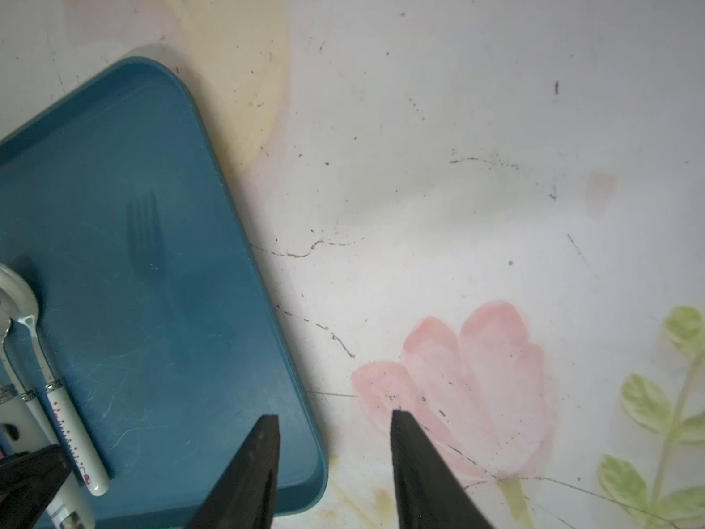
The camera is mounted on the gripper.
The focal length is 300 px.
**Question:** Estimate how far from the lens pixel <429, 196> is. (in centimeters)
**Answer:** about 15.8 cm

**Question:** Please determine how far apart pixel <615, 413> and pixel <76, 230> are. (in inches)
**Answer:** about 13.2 in

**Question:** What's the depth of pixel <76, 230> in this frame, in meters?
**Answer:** about 0.190 m

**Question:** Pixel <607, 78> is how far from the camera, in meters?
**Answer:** about 0.138 m

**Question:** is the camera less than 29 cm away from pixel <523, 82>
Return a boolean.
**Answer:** true

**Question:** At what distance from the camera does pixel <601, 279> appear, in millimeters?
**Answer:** about 154 mm

